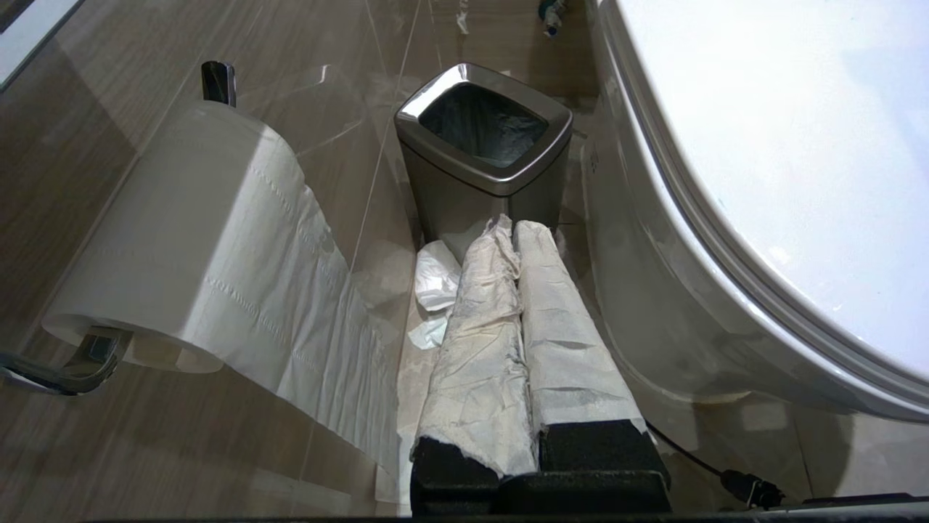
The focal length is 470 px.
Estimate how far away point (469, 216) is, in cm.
69.9
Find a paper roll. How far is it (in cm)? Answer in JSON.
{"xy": [211, 269], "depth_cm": 18.3}
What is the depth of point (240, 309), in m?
0.196
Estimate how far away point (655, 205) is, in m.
0.441
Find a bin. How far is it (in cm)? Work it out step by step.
Location: (482, 128)
Edges: (409, 176), (570, 132)
Size in the image = √((570 - 409)² + (176 - 132)²) = 167 px
Physical size ≈ 24.4 cm
Distance = focal length · physical size / size in the image = 470 · 24.4 / 167 = 68.7 cm
